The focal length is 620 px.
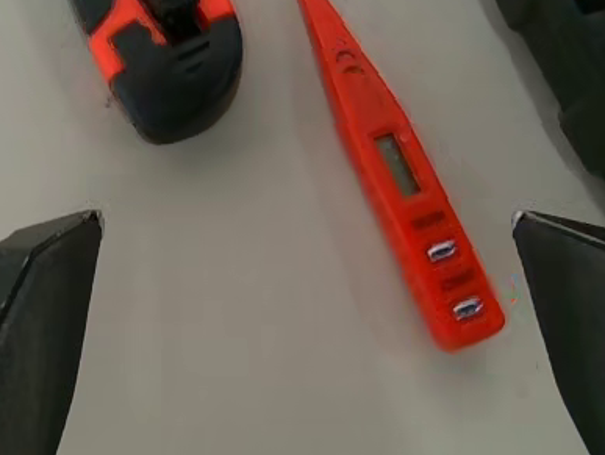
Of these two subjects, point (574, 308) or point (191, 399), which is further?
point (191, 399)

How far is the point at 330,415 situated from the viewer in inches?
5.83

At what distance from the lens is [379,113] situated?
158 mm

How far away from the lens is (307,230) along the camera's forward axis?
0.156 meters

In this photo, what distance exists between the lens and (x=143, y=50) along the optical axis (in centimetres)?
14.8

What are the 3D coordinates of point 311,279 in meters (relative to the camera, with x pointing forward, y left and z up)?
(0.154, -0.002, -0.013)

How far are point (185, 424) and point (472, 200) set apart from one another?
90 millimetres

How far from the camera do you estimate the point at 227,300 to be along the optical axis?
0.493ft

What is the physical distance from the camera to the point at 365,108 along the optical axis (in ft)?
0.520

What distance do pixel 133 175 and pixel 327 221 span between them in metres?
0.050

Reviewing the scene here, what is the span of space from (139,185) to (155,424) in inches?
2.26

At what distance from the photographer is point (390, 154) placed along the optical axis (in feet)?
0.513

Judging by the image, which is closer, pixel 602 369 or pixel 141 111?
pixel 602 369

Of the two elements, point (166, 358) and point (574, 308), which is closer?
point (574, 308)

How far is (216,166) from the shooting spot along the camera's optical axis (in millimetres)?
157

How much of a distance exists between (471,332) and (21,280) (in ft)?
0.355

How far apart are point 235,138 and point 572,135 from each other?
3.46 inches

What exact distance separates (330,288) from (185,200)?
0.042 metres

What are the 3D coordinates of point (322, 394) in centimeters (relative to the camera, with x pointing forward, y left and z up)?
(14.9, -0.5, -4.0)

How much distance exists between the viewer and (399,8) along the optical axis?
172mm

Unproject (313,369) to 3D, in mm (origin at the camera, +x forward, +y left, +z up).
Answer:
(150, -2, -34)
